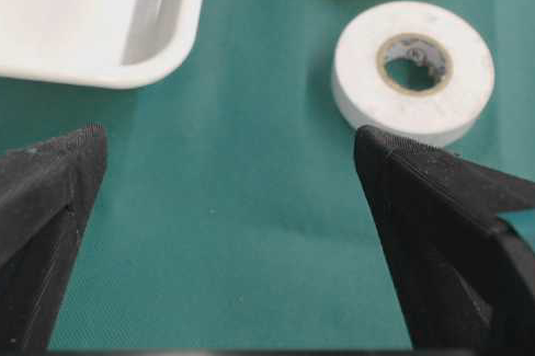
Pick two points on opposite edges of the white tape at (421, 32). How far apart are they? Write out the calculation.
True size ≈ 7.7 cm
Edges: (335, 53), (492, 88)
Apparent size = √((492 − 335)² + (88 − 53)²) = 161 px
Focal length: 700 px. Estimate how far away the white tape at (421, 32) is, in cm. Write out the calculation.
Distance = focal length × true size / apparent size = 700 × 7.7 / 161 = 33.5 cm
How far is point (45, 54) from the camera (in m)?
0.37
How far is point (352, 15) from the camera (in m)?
0.38
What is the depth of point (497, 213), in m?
0.10
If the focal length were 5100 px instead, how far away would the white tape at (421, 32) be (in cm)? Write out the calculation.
Distance = focal length × true size / apparent size = 5100 × 7.7 / 161 = 243.9 cm
